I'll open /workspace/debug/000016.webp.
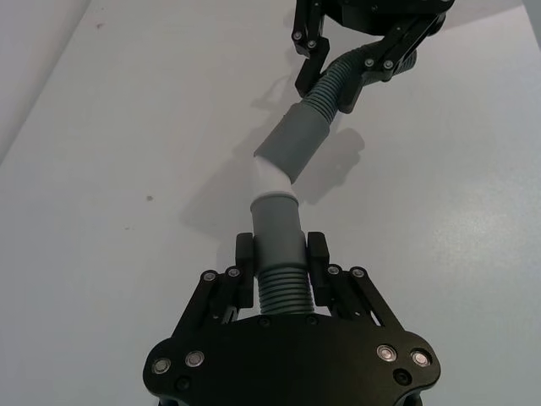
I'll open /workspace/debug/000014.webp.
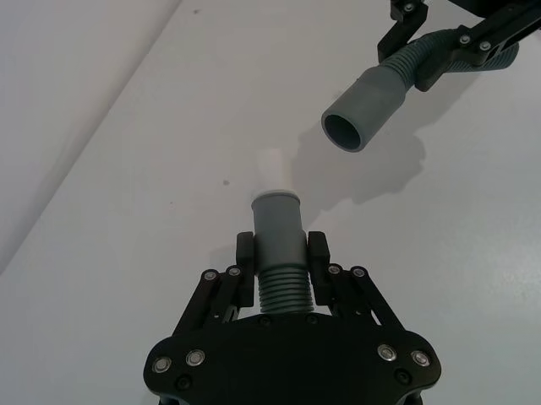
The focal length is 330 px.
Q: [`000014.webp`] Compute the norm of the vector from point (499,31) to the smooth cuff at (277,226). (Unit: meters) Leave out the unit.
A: 0.142
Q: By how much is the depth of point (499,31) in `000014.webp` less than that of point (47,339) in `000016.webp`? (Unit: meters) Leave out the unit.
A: 0.035
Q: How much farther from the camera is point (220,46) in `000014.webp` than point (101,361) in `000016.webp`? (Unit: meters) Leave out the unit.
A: 0.215
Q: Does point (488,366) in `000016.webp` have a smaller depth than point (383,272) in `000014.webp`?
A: yep
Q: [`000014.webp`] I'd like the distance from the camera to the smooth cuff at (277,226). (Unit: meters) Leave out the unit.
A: 0.153
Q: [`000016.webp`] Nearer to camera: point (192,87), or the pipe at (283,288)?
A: pipe at (283,288)
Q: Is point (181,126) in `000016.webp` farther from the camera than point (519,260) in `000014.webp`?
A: yep
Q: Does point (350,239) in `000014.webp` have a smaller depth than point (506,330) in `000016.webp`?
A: nope
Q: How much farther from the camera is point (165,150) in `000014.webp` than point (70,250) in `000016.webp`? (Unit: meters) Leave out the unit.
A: 0.094
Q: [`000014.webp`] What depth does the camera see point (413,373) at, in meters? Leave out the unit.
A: 0.088
